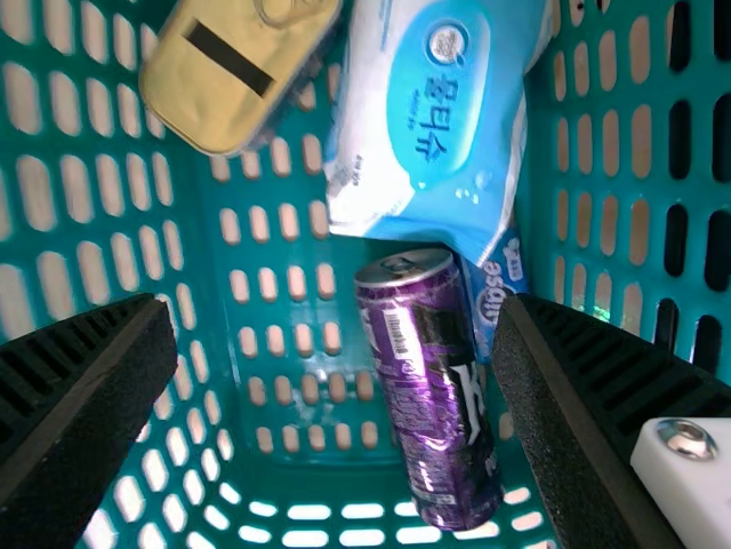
Q1. Report the depth value at the blue-and-white wipes pack at pixel (440, 114). [metres] Roughly is fine. Answer in a sentence.
A1. The camera sees the blue-and-white wipes pack at pixel (440, 114) at a depth of 0.20 m.

Q2. ok so the point at (72, 512) and the blue packet at pixel (496, 285), which one is further away from the camera in this shot
Answer in a sentence.
A2. Ranking the point at (72, 512) and the blue packet at pixel (496, 285) by depth, the farther comes out as the blue packet at pixel (496, 285).

Q3. I'd like to know which is nearer the camera: the point at (345, 467) or the purple can at pixel (428, 389). Answer in a sentence.
A3. The nearer to the camera, of the point at (345, 467) and the purple can at pixel (428, 389), is the purple can at pixel (428, 389).

Q4. The point at (449, 494) or the gold tin at pixel (239, 69), which one's closer? Answer in a sentence.
A4. Between the gold tin at pixel (239, 69) and the point at (449, 494), the one closer to the camera is the gold tin at pixel (239, 69).

Q5. How far does the point at (422, 279) lie from the point of view of this shot, in metres? Roughly is fine. Answer in a sentence.
A5. The distance between the lens and the point at (422, 279) is 0.21 m.

Q6. How far do you reckon the purple can at pixel (428, 389) is from the point at (422, 279), in metres? Roughly is fine. Answer in a sentence.
A6. From the purple can at pixel (428, 389) to the point at (422, 279) it is 0.06 m.

Q7. Which lies at the greater depth: the point at (332, 158) or the point at (633, 223)? Answer in a sentence.
A7. Ranking the point at (332, 158) and the point at (633, 223) by depth, the farther comes out as the point at (332, 158).

Q8. What's the depth of the point at (538, 161) in this frame, in metres? Roughly is fine. Answer in a sentence.
A8. Relative to the camera, the point at (538, 161) sits at a depth of 0.24 m.

